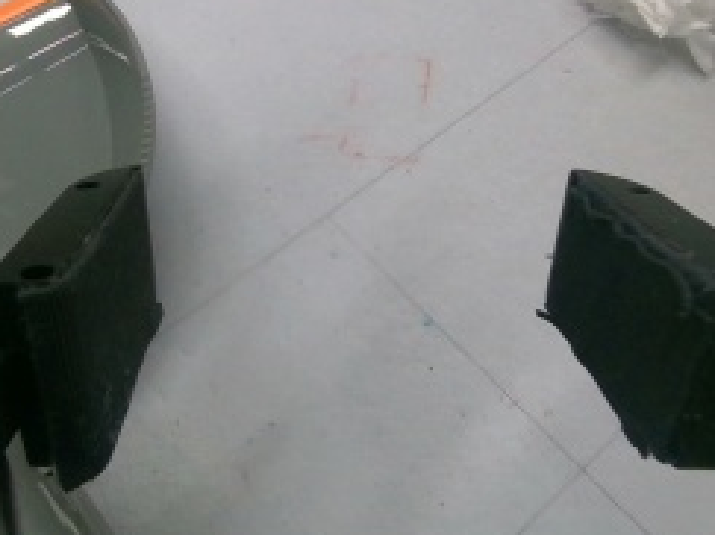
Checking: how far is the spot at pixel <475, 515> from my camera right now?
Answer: roughly 0.145 m
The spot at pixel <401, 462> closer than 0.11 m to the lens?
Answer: nope
